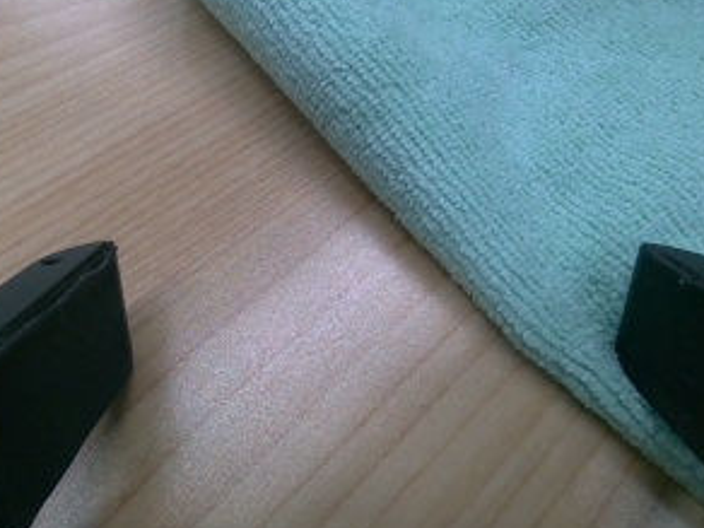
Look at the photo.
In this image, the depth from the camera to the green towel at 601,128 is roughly 0.11m.
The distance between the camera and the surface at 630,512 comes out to 0.09m.
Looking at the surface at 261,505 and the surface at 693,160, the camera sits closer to the surface at 261,505.
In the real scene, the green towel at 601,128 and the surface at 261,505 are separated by 0.10m, point to point.
